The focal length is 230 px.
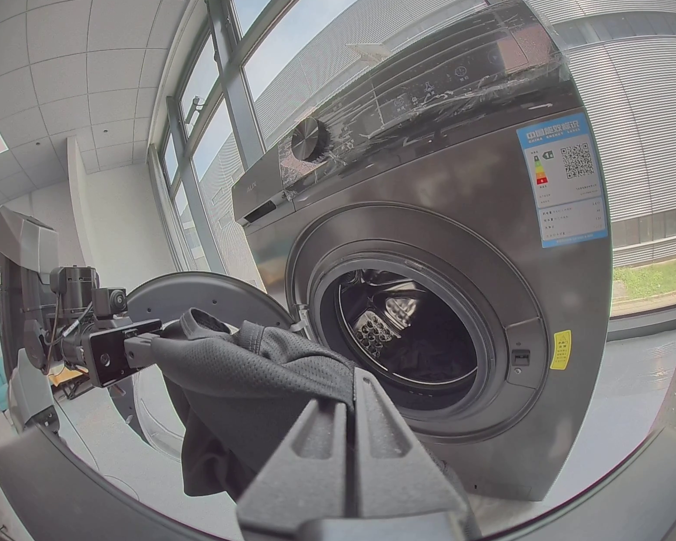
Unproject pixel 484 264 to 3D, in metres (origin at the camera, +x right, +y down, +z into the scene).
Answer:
(0.153, -0.004, 0.212)

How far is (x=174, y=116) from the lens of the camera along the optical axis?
209.1 centimetres

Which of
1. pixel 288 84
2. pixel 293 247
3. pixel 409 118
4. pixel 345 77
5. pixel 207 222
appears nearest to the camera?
pixel 409 118

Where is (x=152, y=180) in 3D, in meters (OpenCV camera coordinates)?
(-3.182, -1.465, 3.012)

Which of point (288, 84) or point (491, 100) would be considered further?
point (288, 84)

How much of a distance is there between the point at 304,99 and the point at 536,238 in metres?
1.30

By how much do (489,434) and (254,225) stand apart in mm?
580

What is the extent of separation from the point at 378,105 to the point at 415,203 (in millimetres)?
117

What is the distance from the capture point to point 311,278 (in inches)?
16.02

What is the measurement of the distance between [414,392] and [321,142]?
0.48 metres

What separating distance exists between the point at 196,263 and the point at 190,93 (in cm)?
236.3

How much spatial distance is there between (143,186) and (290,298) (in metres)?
4.32

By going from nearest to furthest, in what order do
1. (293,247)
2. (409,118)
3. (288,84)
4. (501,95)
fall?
1. (501,95)
2. (409,118)
3. (293,247)
4. (288,84)

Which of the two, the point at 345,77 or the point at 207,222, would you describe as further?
the point at 207,222

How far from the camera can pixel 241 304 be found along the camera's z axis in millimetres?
411

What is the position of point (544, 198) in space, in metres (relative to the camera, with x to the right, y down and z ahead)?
(0.182, -0.060, 0.148)

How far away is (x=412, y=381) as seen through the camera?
44.5 centimetres

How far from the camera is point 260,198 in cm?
39.2

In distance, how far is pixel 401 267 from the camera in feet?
0.91

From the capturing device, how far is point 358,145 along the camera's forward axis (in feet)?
0.77

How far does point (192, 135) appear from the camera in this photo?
197.5cm

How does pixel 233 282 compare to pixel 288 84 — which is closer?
pixel 233 282

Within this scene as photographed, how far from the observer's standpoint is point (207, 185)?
220.3cm
